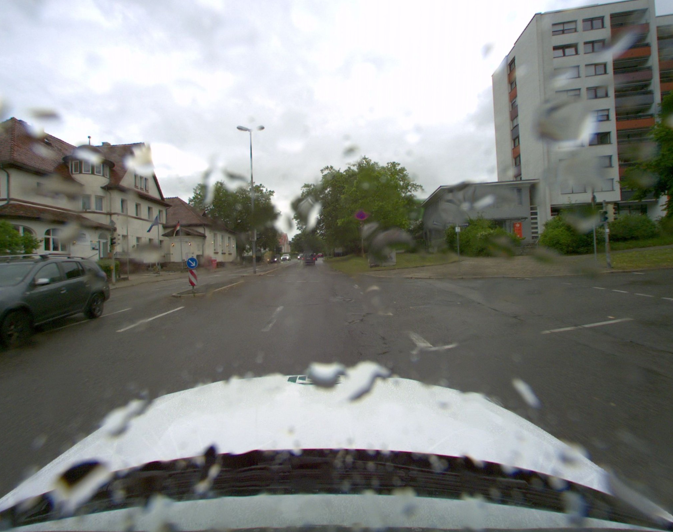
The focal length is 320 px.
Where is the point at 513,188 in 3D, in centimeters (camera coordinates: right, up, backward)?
(2132, 941, -4080)

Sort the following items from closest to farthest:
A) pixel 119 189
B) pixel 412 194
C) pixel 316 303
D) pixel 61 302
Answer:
pixel 61 302 < pixel 316 303 < pixel 119 189 < pixel 412 194

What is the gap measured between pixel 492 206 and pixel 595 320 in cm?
3741

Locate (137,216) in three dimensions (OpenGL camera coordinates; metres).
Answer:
(-20.90, 5.11, -31.73)

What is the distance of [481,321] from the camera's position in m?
7.12

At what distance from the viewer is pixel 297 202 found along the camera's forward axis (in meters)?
43.9

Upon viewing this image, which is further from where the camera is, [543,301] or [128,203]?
[128,203]

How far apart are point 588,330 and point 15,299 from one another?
10.1 meters

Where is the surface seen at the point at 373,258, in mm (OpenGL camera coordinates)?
(2815, 583, -25614)

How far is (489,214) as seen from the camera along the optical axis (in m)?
40.9

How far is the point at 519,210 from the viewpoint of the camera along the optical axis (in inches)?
1600

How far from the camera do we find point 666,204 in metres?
21.1

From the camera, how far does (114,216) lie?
2791cm

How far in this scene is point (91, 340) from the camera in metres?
5.53

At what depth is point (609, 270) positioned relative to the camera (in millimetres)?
16070

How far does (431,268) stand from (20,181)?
97.5 ft

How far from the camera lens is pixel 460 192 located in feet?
135

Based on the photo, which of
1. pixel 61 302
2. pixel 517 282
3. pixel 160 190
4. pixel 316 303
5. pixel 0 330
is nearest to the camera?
pixel 0 330

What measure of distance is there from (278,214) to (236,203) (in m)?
7.47

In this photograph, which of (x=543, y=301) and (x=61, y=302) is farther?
(x=543, y=301)

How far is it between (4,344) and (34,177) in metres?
26.0

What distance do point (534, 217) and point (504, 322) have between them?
134ft

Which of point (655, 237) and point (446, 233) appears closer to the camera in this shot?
point (655, 237)
